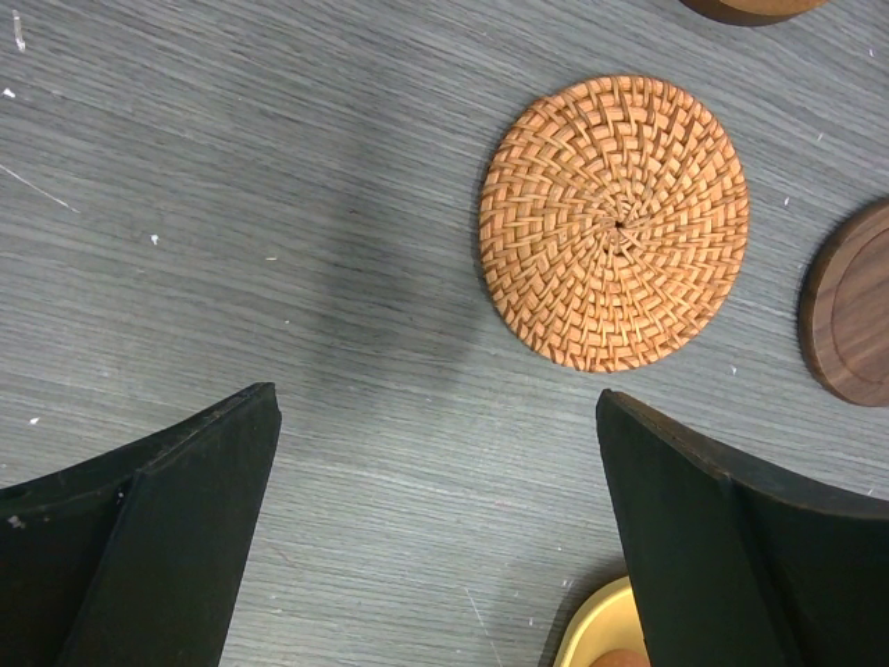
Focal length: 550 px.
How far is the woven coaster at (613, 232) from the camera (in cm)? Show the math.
Physical size ≈ 10.5 cm
Edge pixels: (613, 77), (613, 370)
Size in pixels = 370 - 77 = 293 px
Depth = focal length × physical size / size in pixels = 550 × 10.5 / 293 = 19.7 cm
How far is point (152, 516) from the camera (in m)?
0.084
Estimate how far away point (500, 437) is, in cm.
21.1
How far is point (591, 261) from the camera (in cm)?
19.8
